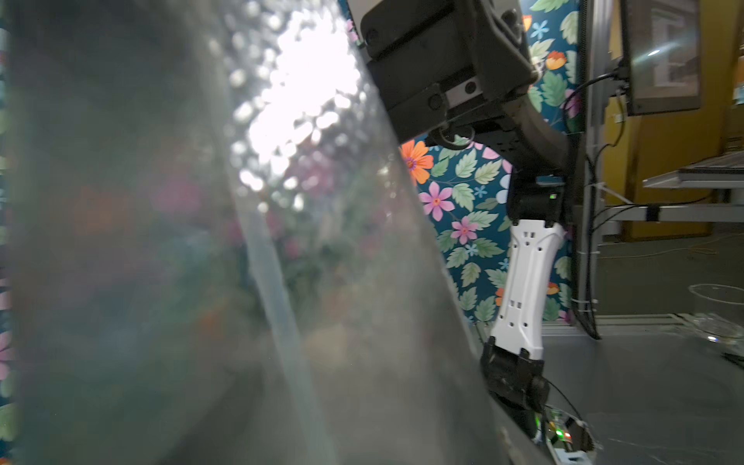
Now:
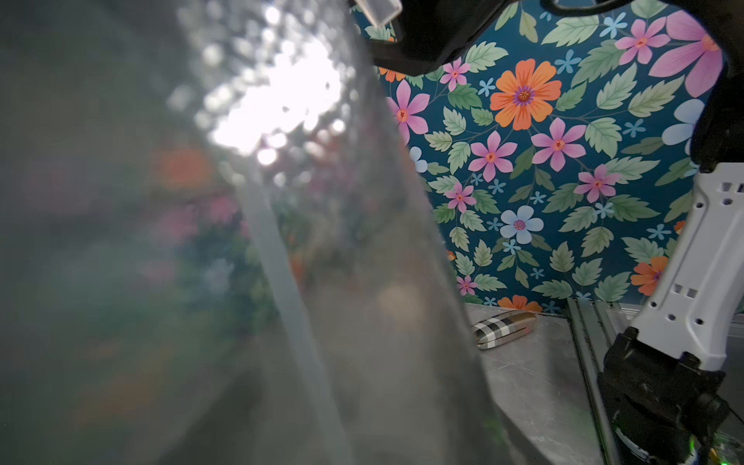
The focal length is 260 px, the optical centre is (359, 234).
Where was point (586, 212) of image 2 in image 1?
[460, 252]
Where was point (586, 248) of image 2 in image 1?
[464, 280]
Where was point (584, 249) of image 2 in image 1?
[463, 280]
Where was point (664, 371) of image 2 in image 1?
[513, 366]
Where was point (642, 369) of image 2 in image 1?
[497, 367]
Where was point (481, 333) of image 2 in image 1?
hidden
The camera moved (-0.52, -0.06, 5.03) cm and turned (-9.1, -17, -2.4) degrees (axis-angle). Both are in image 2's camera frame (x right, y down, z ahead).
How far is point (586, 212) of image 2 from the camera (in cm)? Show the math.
Match in image 1: (460, 252)
Lens distortion: small
With the camera's turn undone = (460, 252) rotated by (9.1, 17, 2.4) degrees = (564, 217)
Parallax in x = 564 − 586 = -22 px
Pixels from centre = 564 − 359 = 205 px
Depth = (focal length × move right − pixels from centre × move ahead) ÷ parallax = (260 × (-0.52) − 205 × 5.03) ÷ (-22) = (-135.2 − 1031.15) ÷ (-22) = -1166.35 ÷ (-22) = 53.0 cm
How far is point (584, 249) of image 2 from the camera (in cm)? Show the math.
Match in image 1: (463, 280)
Lens distortion: small
With the camera's turn undone = (463, 280) rotated by (9.1, 17, 2.4) degrees = (563, 249)
Parallax in x = 563 − 584 = -21 px
Pixels from centre = 563 − 359 = 204 px
Depth = (focal length × move right − pixels from centre × move ahead) ÷ parallax = (260 × (-0.52) − 204 × 5.03) ÷ (-21) = (-135.2 − 1026.12) ÷ (-21) = -1161.32 ÷ (-21) = 55.3 cm
